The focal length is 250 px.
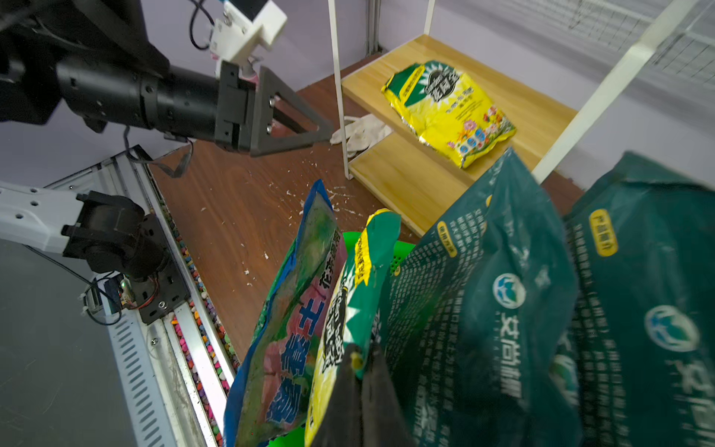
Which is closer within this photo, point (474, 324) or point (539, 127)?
point (474, 324)

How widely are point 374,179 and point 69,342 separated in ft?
1.809

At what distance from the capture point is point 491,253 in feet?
0.545

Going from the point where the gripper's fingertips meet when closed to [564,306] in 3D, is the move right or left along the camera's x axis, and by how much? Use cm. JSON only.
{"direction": "right", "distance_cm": 10.4}

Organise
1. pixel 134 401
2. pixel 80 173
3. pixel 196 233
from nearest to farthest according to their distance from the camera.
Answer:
pixel 134 401 → pixel 196 233 → pixel 80 173

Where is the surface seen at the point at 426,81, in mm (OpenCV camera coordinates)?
(80, -150, 297)

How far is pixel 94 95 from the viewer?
7.10 inches

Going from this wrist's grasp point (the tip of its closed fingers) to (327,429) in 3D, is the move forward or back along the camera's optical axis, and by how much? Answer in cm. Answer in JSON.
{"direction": "back", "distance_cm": 3.5}

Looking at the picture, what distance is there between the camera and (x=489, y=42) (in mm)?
551

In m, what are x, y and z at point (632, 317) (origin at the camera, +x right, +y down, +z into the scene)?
(0.146, 0.050, 0.134)

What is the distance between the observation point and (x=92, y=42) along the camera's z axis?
16.2 cm

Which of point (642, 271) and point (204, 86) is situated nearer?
point (642, 271)

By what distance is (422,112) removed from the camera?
0.997 feet

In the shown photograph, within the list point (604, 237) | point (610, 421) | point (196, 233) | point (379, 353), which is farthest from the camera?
point (196, 233)

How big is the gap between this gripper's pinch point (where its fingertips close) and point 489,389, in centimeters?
8.4

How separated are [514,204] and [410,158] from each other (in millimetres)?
376

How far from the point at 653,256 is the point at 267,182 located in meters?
0.548

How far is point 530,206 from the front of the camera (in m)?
0.159

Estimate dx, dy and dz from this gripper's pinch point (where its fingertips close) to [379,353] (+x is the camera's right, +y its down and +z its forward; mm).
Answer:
(6, -10, -15)

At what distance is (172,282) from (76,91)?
33.6 cm

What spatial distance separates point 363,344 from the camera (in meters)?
0.081

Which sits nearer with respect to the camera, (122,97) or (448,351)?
(448,351)

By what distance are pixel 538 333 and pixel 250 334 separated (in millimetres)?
393

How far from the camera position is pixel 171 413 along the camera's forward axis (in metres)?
0.343

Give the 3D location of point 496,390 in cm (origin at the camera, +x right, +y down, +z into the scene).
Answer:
(7.1, 8.4, 13.0)

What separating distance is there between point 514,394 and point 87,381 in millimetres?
544

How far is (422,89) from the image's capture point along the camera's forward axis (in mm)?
298
